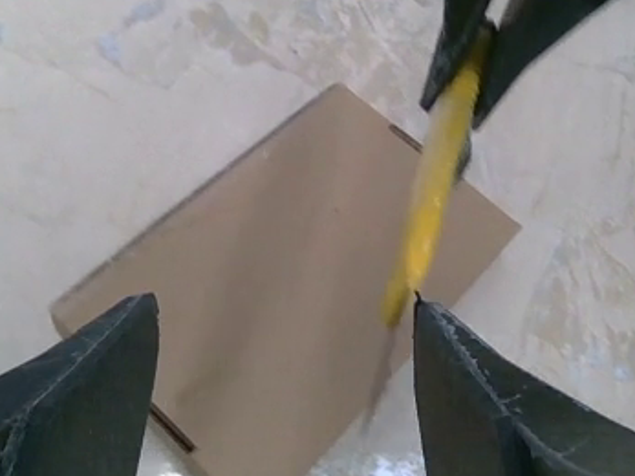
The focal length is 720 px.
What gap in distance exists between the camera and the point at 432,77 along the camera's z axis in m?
0.230

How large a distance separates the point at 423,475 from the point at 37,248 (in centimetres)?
22.3

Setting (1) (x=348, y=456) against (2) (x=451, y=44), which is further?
(1) (x=348, y=456)

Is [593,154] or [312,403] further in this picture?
[593,154]

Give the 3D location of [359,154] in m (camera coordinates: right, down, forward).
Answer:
(0.023, -0.045, 0.384)

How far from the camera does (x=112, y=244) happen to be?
37.5cm

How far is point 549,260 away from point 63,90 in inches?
11.83

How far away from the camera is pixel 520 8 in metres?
0.193

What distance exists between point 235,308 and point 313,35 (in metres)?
0.216

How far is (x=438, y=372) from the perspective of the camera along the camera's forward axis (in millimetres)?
119

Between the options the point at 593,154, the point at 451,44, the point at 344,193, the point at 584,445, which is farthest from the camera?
the point at 593,154

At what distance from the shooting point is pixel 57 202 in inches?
14.99

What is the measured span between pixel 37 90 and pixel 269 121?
0.137 metres

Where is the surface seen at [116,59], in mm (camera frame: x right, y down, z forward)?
(-123, -109, 432)

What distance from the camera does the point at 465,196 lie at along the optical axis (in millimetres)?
383

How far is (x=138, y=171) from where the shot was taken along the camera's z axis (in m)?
0.398

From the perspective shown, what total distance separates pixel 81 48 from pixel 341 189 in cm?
19.1

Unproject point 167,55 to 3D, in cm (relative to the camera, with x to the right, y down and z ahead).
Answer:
(-9.3, -11.3, 43.8)

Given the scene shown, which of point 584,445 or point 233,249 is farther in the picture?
point 233,249

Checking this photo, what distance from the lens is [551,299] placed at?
0.400 metres

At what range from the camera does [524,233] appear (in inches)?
16.45

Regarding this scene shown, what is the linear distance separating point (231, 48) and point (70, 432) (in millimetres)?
383

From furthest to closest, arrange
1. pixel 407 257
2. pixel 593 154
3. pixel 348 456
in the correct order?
pixel 593 154, pixel 348 456, pixel 407 257
